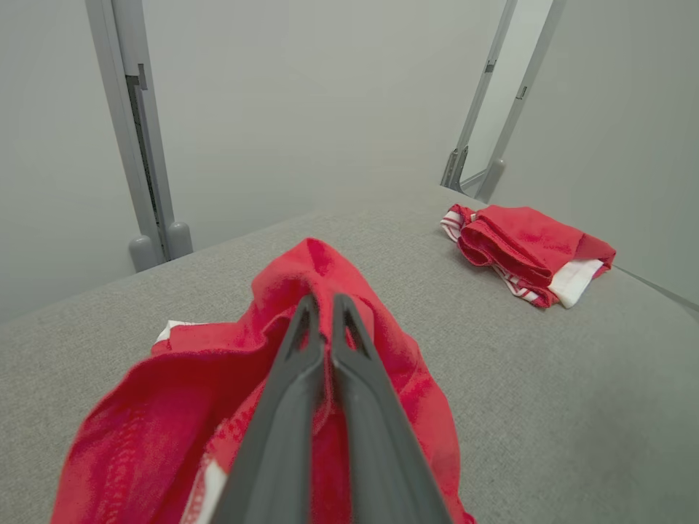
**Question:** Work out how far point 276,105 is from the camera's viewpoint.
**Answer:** 66.7 cm

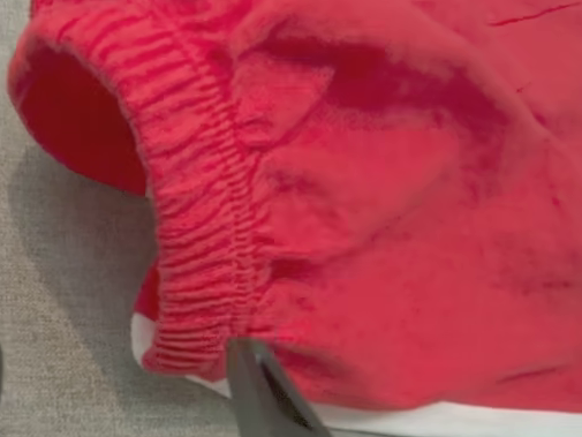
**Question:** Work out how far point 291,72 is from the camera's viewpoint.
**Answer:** 11.9 cm

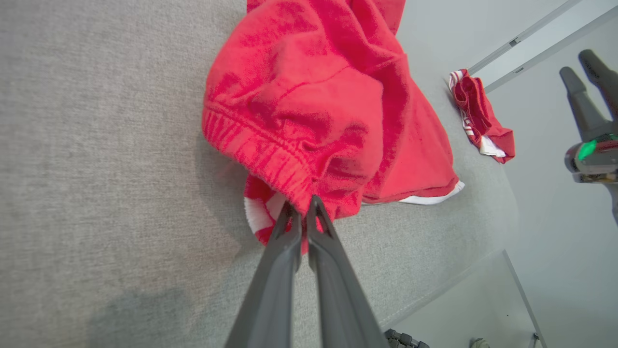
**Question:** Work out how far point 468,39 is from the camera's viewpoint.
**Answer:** 92.5 cm

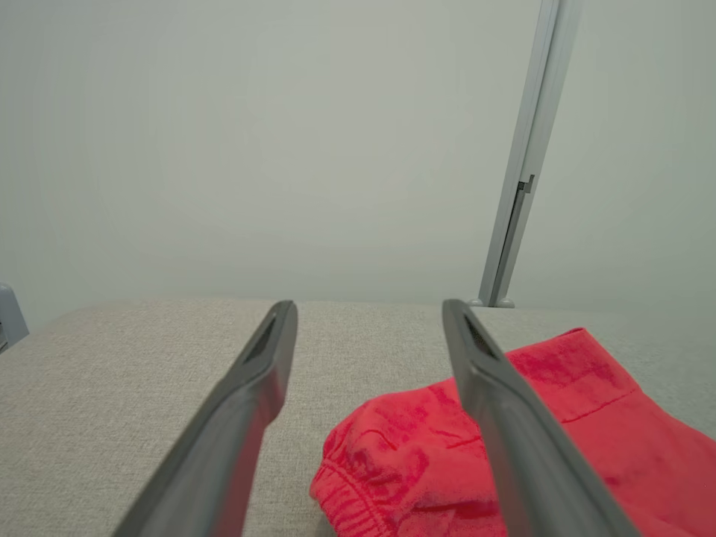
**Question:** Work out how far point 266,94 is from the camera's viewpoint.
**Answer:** 60.1 cm

